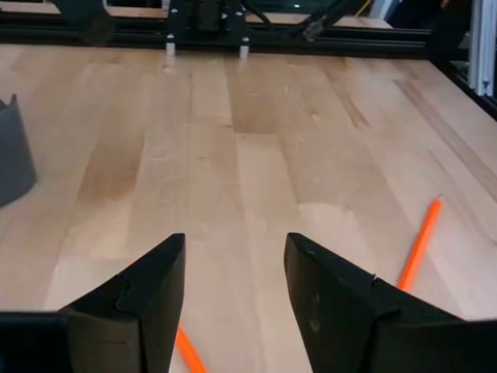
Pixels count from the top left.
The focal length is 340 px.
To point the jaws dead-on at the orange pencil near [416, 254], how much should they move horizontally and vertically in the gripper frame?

It's 6 inches right and 3 inches down in the gripper's frame.

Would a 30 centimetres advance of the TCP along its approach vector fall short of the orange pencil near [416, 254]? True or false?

false

